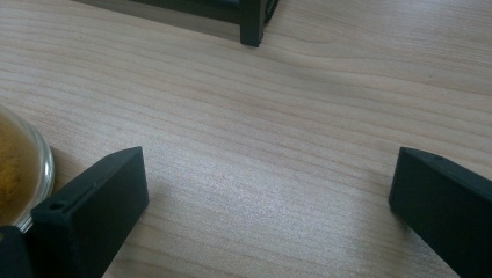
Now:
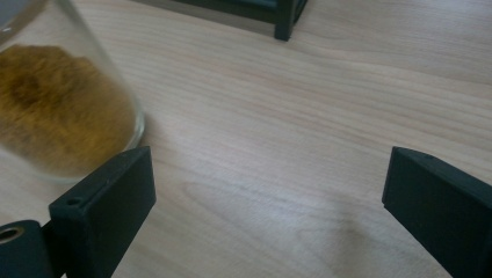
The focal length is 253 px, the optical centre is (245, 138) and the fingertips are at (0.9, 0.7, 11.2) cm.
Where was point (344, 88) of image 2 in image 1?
[333, 108]
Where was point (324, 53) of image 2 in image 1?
[305, 62]
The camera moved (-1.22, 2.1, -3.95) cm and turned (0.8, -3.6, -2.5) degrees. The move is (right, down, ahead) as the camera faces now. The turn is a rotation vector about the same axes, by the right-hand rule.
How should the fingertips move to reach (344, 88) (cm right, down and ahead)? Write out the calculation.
Same point in image 1: (333, 108)
Lens distortion: small
Corrected for the turn = (333, 108) rotated by (-0.8, 3.6, 2.5) degrees = (352, 115)
Disparity in y = 115 - 88 = 27 px
Pixels from centre = 115 - 138 = -23 px
Depth = (focal length * move down - pixels from centre * move ahead) / disparity = (253 * 2.1 - (-23) * (-3.95)) / 27 = (531.3 - 90.85) / 27 = 440.45 / 27 = 16.3 cm
Right of the camera = (x - centre x) * depth / focal length = (344 - 245) * 16.3 / 253 = 6.4 cm
Down from the camera = (y - centre y) * depth / focal length = (88 - 138) * 16.3 / 253 = -3.2 cm
Offset = (right, down, depth) - fingertips = (6.4, -3.2, 16.3) - (0.9, 0.7, 11.2) = (5.5, -3.9, 5.1) cm
Between the fingers? no
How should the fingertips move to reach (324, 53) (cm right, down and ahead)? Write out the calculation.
Same point in image 1: (305, 62)
Lens distortion: small
Corrected for the turn = (305, 62) rotated by (-0.8, 3.6, 2.5) degrees = (325, 68)
Disparity in y = 68 - 53 = 15 px
Pixels from centre = 68 - 138 = -70 px
Depth = (focal length * move down - pixels from centre * move ahead) / disparity = (253 * 2.1 - (-70) * (-3.95)) / 15 = (531.3 - 276.5) / 15 = 254.8 / 15 = 17.0 cm
Right of the camera = (x - centre x) * depth / focal length = (324 - 245) * 17.0 / 253 = 5.3 cm
Down from the camera = (y - centre y) * depth / focal length = (53 - 138) * 17.0 / 253 = -5.7 cm
Offset = (right, down, depth) - fingertips = (5.3, -5.7, 17.0) - (0.9, 0.7, 11.2) = (4.4, -6.4, 5.8) cm
Between the fingers? no
